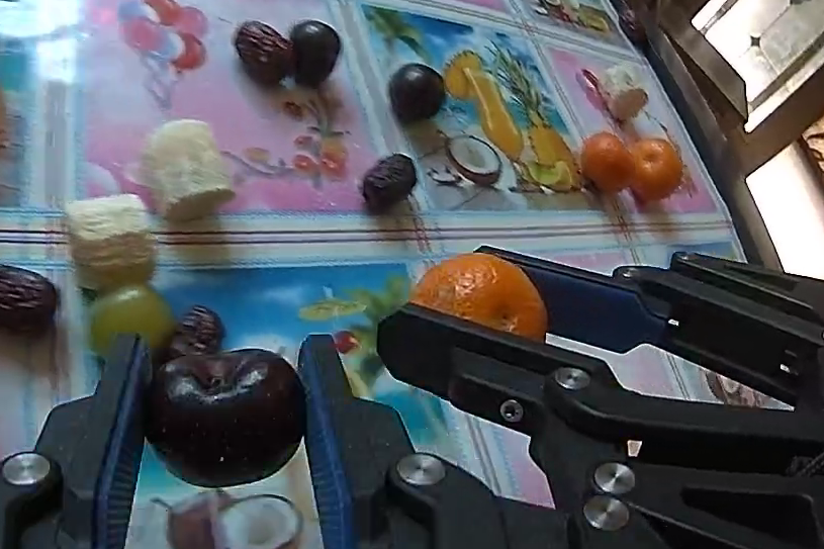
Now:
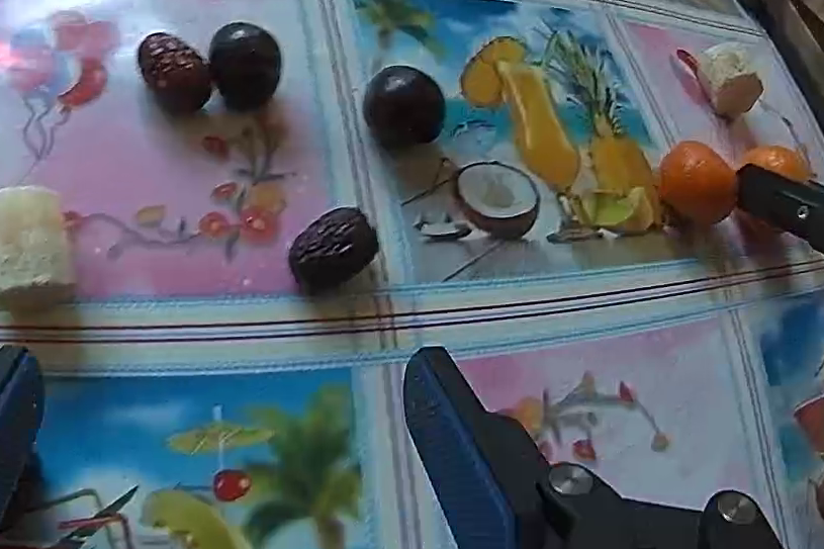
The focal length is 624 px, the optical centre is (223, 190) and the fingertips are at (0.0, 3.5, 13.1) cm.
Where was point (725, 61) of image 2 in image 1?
[620, 77]
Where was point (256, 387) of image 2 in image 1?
[349, 275]
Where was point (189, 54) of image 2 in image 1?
[282, 39]
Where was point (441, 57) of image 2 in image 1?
[428, 60]
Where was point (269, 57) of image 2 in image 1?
[333, 47]
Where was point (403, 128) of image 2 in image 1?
[417, 107]
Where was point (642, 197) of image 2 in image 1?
[565, 168]
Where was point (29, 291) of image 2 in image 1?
[208, 197]
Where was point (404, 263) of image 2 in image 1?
[426, 197]
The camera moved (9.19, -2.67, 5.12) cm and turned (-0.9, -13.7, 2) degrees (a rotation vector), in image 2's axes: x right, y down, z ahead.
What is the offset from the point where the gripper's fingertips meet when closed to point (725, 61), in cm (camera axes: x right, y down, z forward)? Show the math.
Same point in image 1: (620, 77)
Lens distortion: too large to triangulate
Depth: about 20.9 cm
Right of the camera: about 22.6 cm
Down from the camera: about -5.8 cm
From the fingertips = (right, down, depth) - fingertips = (22.6, -5.8, 20.9) - (0.0, 3.5, 13.1) = (22.6, -9.3, 7.8) cm
Would closing now pinch that exact spot? no
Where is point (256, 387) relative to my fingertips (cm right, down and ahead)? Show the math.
Same point in image 1: (349, 275)
Lens distortion: small
With the camera's turn undone = (349, 275) rotated by (0.9, 13.7, -2) degrees = (518, 264)
Shift in x = 518 - 256 = 262 px
Pixels from centre = 518 - 223 = 295 px
Depth = (focal length * move right - pixels from centre * move ahead) / shift = (624 * 9.19 - 295 * 5.12) / 262 = (5734.56 - 1510.4) / 262 = 4224.16 / 262 = 16.1 cm
Right of the camera: about 0.9 cm
Down from the camera: about 5.3 cm
From the fingertips = (right, down, depth) - fingertips = (0.9, 5.3, 16.1) - (0.0, 3.5, 13.1) = (0.9, 1.8, 3.0) cm
Would closing now pinch that exact spot? no
